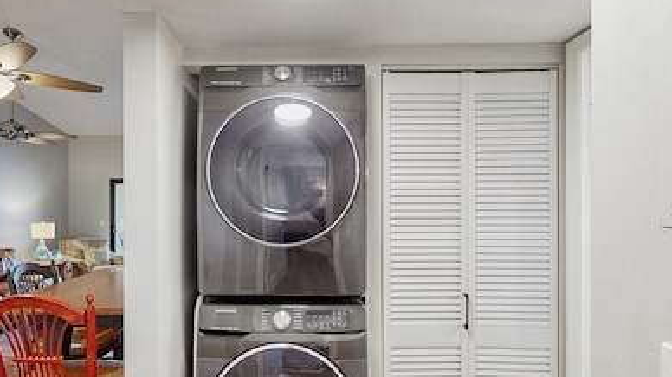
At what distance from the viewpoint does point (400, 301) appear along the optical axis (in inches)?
86.0

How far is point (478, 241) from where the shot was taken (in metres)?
2.22

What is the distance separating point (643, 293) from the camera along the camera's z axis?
2.49 feet

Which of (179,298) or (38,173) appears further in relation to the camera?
(38,173)

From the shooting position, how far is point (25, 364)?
1943mm

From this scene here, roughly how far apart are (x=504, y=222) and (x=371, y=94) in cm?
84

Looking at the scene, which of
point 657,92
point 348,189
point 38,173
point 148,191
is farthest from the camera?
point 38,173

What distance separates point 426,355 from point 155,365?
3.89ft

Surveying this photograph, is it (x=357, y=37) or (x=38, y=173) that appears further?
(x=38, y=173)

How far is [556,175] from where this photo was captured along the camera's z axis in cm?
225

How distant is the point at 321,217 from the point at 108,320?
1395 millimetres

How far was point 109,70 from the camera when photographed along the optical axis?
5.25 m

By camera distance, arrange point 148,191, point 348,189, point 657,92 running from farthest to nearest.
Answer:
point 348,189, point 148,191, point 657,92

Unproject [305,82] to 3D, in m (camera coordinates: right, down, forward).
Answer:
(-0.14, -0.45, 2.05)

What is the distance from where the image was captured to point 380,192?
2.23 metres

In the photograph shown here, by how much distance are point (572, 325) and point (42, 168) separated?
8.24 meters

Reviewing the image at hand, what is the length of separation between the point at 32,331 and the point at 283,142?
1415 millimetres

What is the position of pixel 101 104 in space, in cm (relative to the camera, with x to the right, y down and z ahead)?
(-364, -129, 708)

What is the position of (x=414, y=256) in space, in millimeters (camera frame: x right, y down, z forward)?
(348, 315, 2205)

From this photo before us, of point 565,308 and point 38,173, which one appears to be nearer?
point 565,308

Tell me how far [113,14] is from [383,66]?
10.2 feet

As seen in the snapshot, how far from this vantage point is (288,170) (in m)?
2.03

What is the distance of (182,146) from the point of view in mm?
2122
